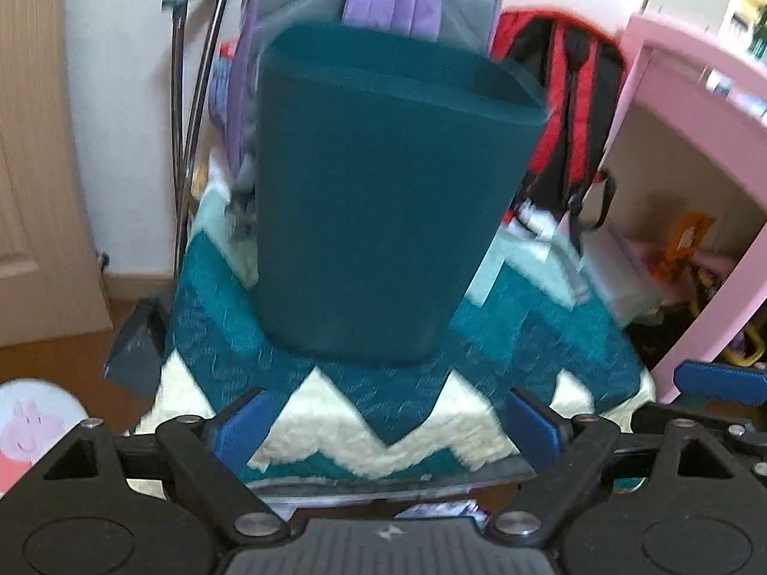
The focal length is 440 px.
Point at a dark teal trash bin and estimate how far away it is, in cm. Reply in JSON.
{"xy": [382, 191], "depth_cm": 30.3}
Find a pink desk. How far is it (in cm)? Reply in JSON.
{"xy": [747, 132], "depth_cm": 44.0}
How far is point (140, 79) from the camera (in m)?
0.593
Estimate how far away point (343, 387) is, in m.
0.432
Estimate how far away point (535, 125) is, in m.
0.274
